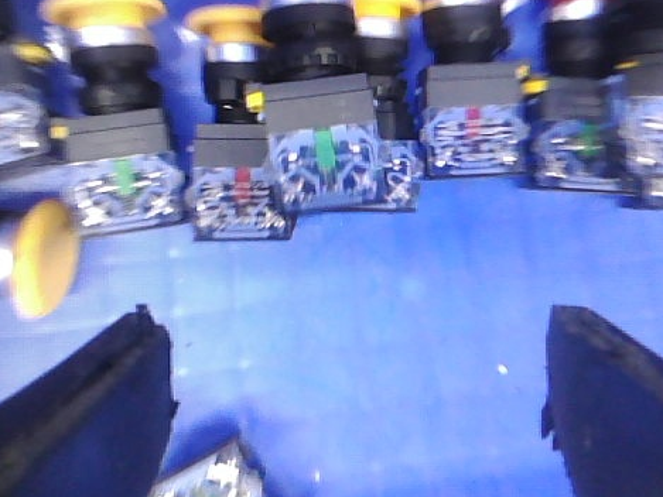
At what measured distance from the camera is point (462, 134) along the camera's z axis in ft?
0.748

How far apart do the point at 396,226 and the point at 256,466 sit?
0.098 meters

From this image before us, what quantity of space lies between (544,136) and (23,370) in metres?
0.199

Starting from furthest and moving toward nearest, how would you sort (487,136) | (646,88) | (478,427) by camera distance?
(478,427), (487,136), (646,88)

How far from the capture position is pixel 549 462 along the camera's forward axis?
0.822ft

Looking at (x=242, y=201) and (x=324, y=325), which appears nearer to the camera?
(x=242, y=201)

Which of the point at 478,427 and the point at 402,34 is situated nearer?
the point at 402,34

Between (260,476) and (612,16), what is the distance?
19.6 centimetres

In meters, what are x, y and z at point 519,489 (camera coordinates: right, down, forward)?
(0.066, 0.084, 0.250)

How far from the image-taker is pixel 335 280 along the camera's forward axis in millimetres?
255

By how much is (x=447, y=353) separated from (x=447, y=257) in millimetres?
35

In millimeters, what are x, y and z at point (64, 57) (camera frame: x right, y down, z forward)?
(-87, -63, 227)

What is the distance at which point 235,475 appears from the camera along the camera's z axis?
232mm

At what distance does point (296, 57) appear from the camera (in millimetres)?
199

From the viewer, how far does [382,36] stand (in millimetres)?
224

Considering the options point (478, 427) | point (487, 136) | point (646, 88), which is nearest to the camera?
point (646, 88)

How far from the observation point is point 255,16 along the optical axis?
0.220 m

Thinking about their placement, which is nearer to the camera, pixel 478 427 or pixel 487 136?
pixel 487 136

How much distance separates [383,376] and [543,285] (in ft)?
0.219

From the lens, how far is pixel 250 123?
226 millimetres

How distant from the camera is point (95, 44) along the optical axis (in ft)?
0.721

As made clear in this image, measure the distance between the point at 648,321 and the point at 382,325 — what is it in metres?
0.095

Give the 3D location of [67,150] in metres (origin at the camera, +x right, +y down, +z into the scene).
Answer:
(-0.084, -0.031, 0.223)
